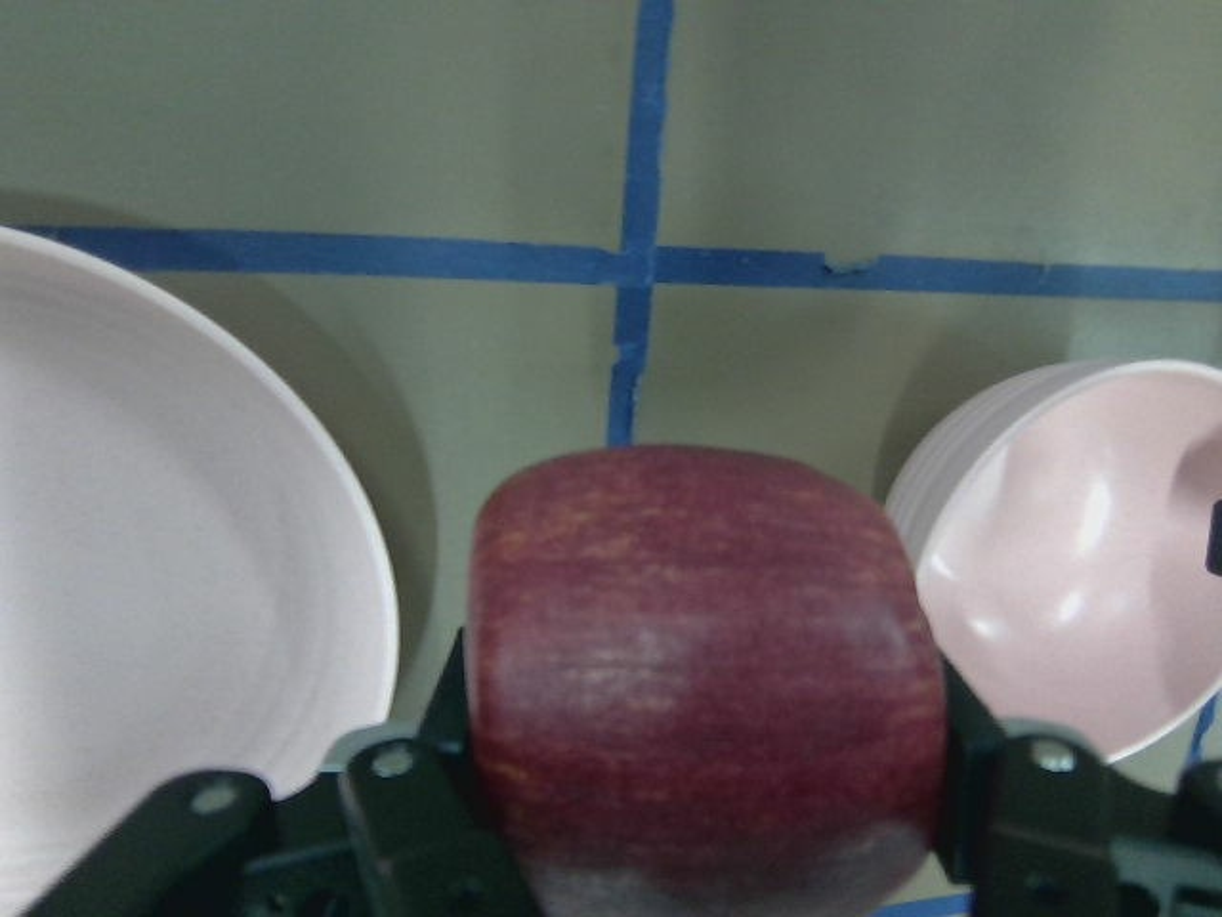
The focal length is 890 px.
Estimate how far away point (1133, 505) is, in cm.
28.2
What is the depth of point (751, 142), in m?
0.234
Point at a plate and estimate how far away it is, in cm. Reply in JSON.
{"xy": [201, 616], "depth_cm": 23.5}
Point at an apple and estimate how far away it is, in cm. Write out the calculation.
Location: (707, 667)
Opposite edges: (468, 681), (940, 681)
Size in pixels = 940 - 468 = 472 px
True size ≈ 6.5 cm
Depth = focal length * true size / size in pixels = 890 * 6.5 / 472 = 12.3 cm
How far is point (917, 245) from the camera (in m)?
0.254
